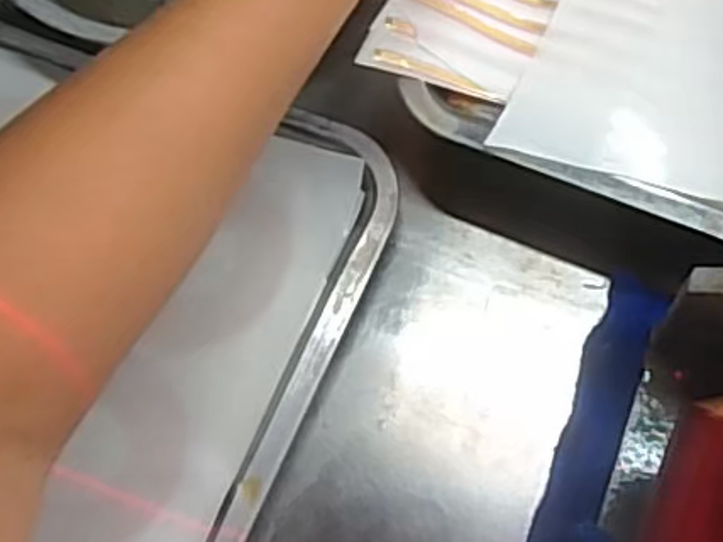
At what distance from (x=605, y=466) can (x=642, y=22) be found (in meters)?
0.195

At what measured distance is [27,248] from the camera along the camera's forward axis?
275mm

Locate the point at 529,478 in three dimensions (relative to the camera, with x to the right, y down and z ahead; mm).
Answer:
(72, 87, 404)

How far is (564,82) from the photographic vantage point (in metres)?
0.399

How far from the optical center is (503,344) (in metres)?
0.428

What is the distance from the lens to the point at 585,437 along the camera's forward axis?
1.321 feet

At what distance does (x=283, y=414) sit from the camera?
405mm

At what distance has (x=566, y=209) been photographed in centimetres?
44.0

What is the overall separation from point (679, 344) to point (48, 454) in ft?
0.807

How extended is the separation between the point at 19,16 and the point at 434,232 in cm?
20.8

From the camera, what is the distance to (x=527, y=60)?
409 mm

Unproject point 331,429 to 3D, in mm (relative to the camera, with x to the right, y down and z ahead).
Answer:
(-10, 66, 424)

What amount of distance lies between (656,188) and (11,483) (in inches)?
9.61

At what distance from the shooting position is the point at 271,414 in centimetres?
41.3

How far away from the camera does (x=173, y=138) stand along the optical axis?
29.1cm

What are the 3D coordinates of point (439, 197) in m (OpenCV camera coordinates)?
(0.038, -0.035, 0.451)

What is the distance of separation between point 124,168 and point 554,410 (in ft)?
0.712

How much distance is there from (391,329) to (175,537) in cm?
11.9
